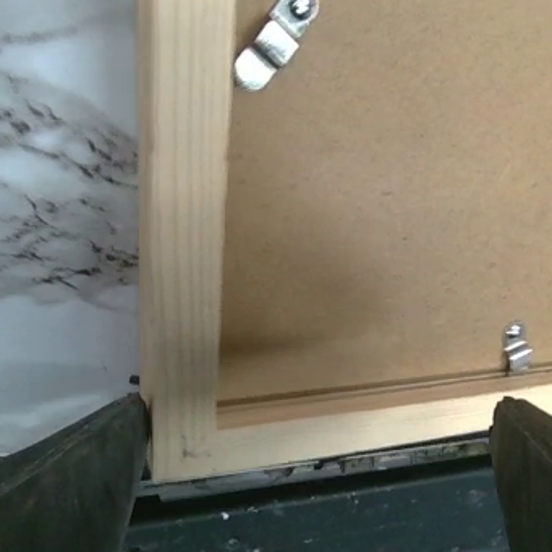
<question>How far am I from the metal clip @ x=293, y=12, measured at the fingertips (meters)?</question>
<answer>About 0.088 meters.</answer>
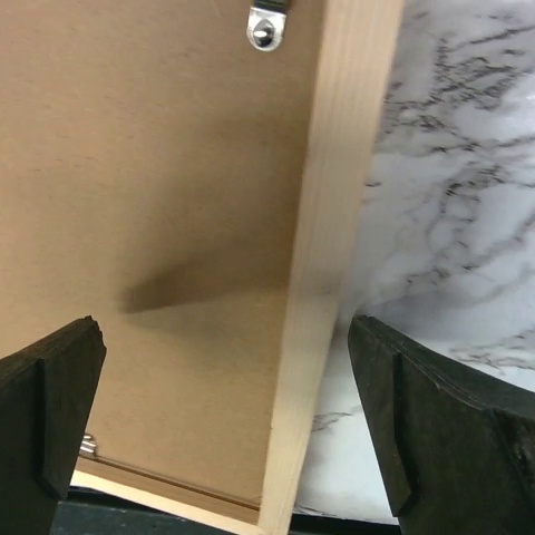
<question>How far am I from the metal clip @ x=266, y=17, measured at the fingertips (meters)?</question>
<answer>About 0.093 meters.</answer>
